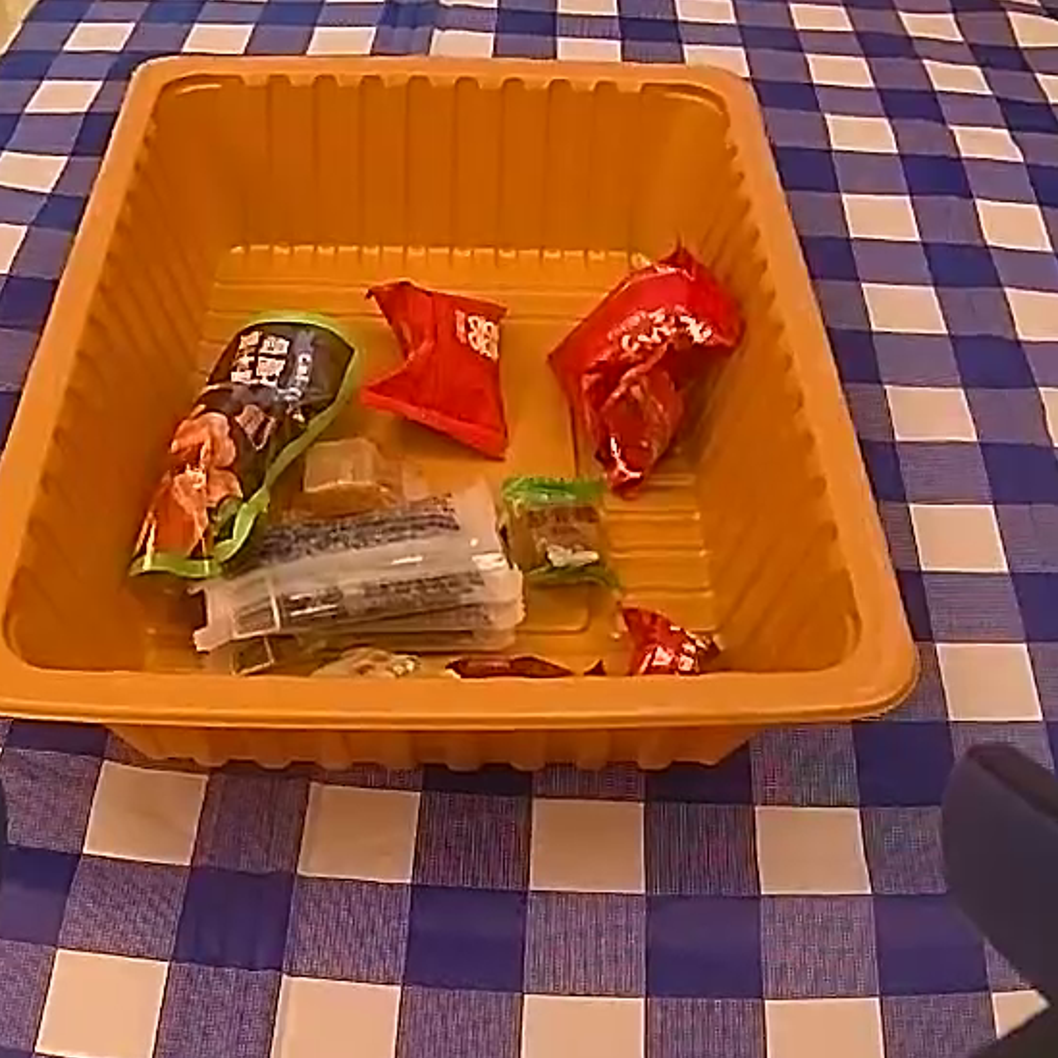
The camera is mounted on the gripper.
Should I advise someone starting from the red packet at pixel 440,365 to search to the right in the image for the crinkled red wrapper? Format: JSON

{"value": "yes"}

To drag a cursor across this photo from the dark green-edged packet at pixel 238,442 to the crinkled red wrapper, which way would you move the mouse, left or right? Format: JSON

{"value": "right"}

Rotate this picture by 180°. Which side is the dark green-edged packet at pixel 238,442 on relative to the red packet at pixel 440,365, left or right? Format: JSON

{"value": "right"}

